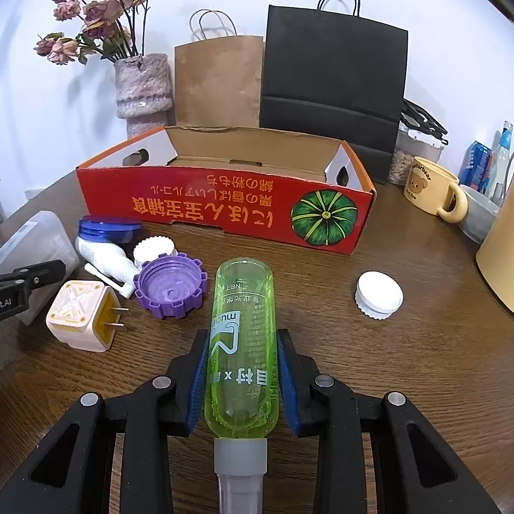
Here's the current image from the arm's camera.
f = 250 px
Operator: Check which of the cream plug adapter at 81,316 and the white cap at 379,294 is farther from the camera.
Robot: The white cap is the more distant one.
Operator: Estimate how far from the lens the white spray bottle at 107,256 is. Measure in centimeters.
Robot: The depth is 17.8cm.
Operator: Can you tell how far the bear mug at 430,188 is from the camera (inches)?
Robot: The camera is 11.6in from the bear mug at 430,188.
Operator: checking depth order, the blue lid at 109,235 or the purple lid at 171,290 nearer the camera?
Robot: Should be the purple lid.
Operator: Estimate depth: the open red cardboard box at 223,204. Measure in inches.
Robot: Around 8.6in.
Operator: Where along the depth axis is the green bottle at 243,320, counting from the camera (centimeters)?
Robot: 10.3cm from the camera.
